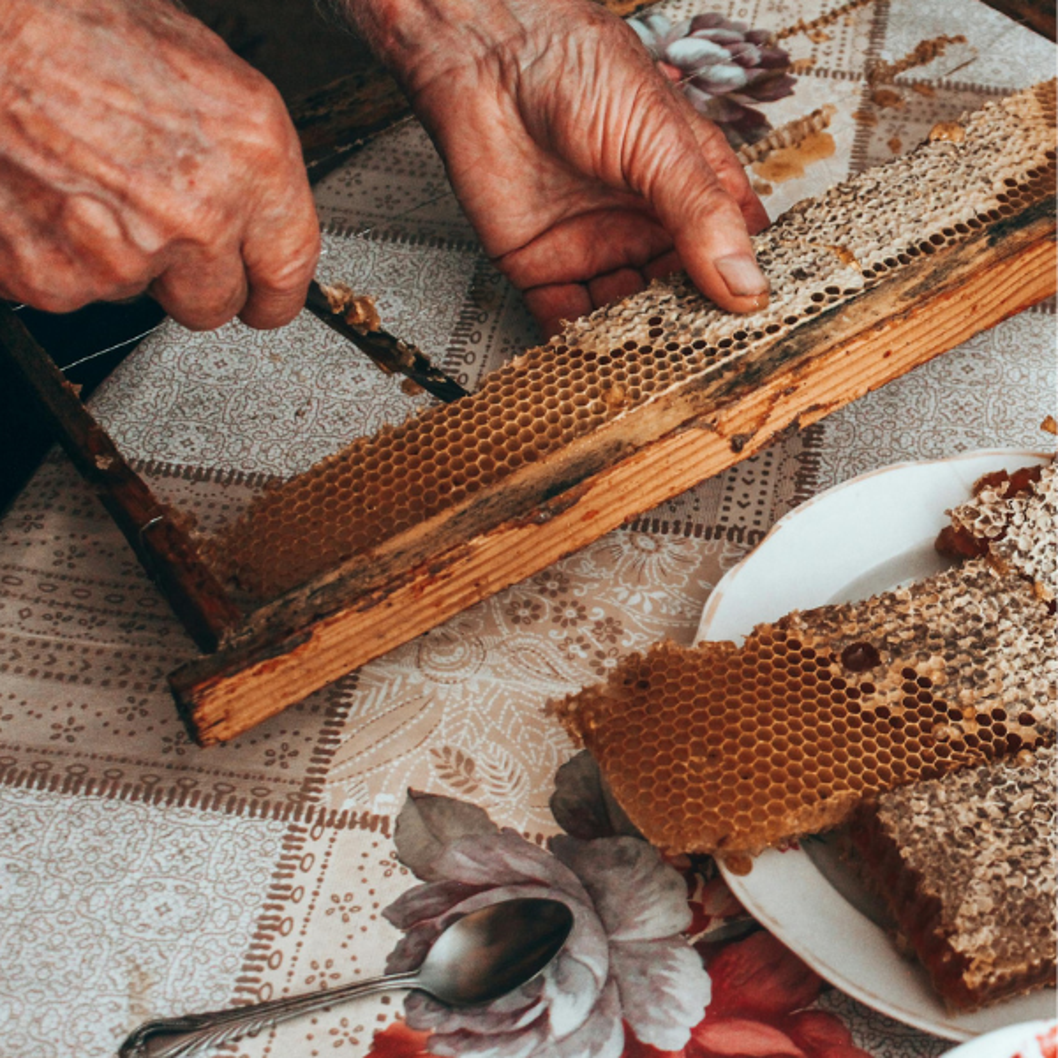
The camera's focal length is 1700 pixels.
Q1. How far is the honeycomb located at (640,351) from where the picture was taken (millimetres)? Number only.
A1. 577

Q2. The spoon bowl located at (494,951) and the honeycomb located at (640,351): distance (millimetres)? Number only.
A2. 204

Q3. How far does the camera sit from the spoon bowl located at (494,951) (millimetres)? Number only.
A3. 508

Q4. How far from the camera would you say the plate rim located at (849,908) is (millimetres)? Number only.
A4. 496

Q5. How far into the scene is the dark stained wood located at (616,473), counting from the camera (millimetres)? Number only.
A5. 545

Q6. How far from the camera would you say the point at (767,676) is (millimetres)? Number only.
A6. 526

